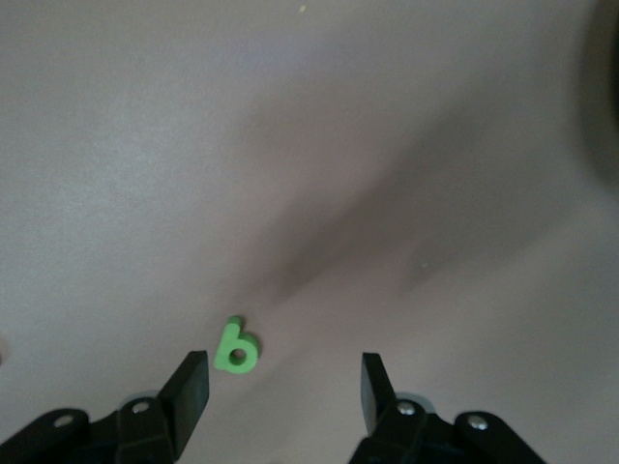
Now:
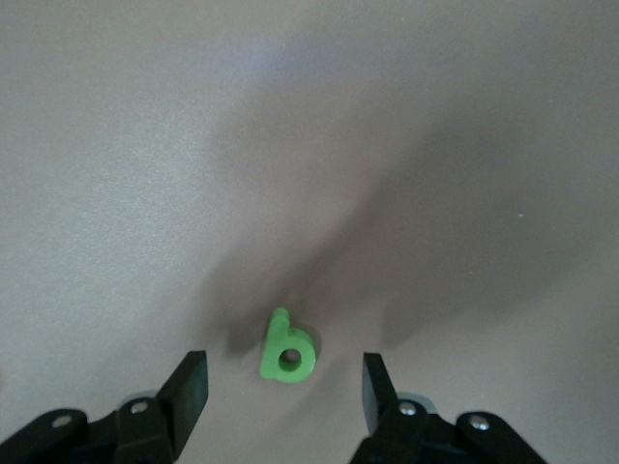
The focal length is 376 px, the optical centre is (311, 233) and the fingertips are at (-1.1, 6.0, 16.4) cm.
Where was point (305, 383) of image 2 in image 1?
[248, 375]
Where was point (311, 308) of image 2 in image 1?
[259, 318]
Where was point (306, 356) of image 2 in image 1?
[250, 354]
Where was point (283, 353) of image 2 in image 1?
[233, 351]
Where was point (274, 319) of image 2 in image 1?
[228, 325]
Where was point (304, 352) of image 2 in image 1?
[249, 351]
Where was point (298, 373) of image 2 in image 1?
[243, 367]
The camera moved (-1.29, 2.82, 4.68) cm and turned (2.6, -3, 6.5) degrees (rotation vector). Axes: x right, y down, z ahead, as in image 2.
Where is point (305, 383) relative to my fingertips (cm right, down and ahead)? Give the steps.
Same point in image 1: (248, 375)
Lens distortion: small
Corrected for the turn = (248, 375) rotated by (-2.6, 3, -6.5) degrees = (285, 399)
Shift in x = 285 - 305 = -20 px
Pixels from centre = 285 - 311 = -26 px
Depth = (focal length * move right - pixels from centre * move ahead) / shift = (376 * (-1.29) - (-26) * 4.68) / (-20) = (-485.04 - (-121.68)) / (-20) = -363.36 / (-20) = 18.2 cm
Right of the camera = (x - centre x) * depth / focal length = (305 - 311) * 18.2 / 376 = -0.3 cm
Down from the camera = (y - centre y) * depth / focal length = (383 - 233) * 18.2 / 376 = 7.3 cm
Offset = (right, down, depth) - fingertips = (-0.3, 7.3, 18.2) - (-1.1, 6.0, 16.4) = (0.8, 1.3, 1.8) cm
Between the fingers? no
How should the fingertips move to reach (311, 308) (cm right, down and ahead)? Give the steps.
Same point in image 1: (259, 318)
Lens distortion: small
Corrected for the turn = (259, 318) rotated by (-2.6, 3, -6.5) degrees = (289, 340)
Shift in y = 340 - 308 = 32 px
Pixels from centre = 340 - 233 = 107 px
Depth = (focal length * move down - pixels from centre * move ahead) / shift = (376 * 2.82 - 107 * 4.68) / 32 = (1060.32 - 500.76) / 32 = 559.56 / 32 = 17.5 cm
Right of the camera = (x - centre x) * depth / focal length = (311 - 311) * 17.5 / 376 = 0.0 cm
Down from the camera = (y - centre y) * depth / focal length = (308 - 233) * 17.5 / 376 = 3.5 cm
Offset = (right, down, depth) - fingertips = (0.0, 3.5, 17.5) - (-1.1, 6.0, 16.4) = (1.1, -2.5, 1.1) cm
Between the fingers? no
